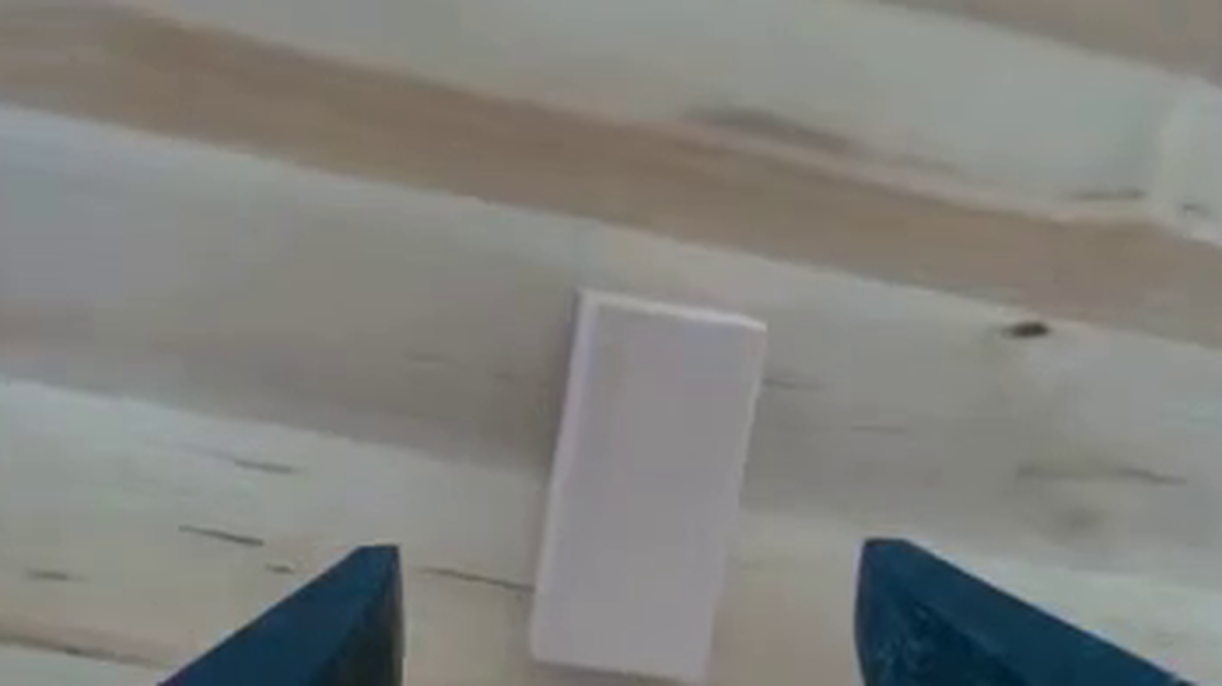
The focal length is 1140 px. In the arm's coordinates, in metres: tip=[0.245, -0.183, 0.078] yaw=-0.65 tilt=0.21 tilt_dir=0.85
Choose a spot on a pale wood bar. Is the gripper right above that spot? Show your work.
Pale wood bar: at (646, 491)
Going straight down, the gripper lands at: (584, 419)
Gap right in the picture ~ 0.011 m
Gap up in the picture ~ -0.013 m
Picture right, in the arm's axes = (cos(yaw), sin(yaw)) = (cos(-0.65), sin(-0.65)) = (0.796, -0.605)
Picture up, in the arm's axes = (-sin(yaw), cos(yaw)) = (0.605, 0.796)
Move = gap right * picture right + gap up * picture up = 0.011 * (0.796, -0.605) + (-0.013) * (0.605, 0.796) = (0.001, -0.017) m
New position = tip + move = (0.245, -0.183) + (0.001, -0.017) = (0.246, -0.200) m
Distance to move = sqrt(0.001**2 + (-0.017)**2) = 0.017 m
Lined up (within 0.02 m)? 0.017 < 0.02, so yes
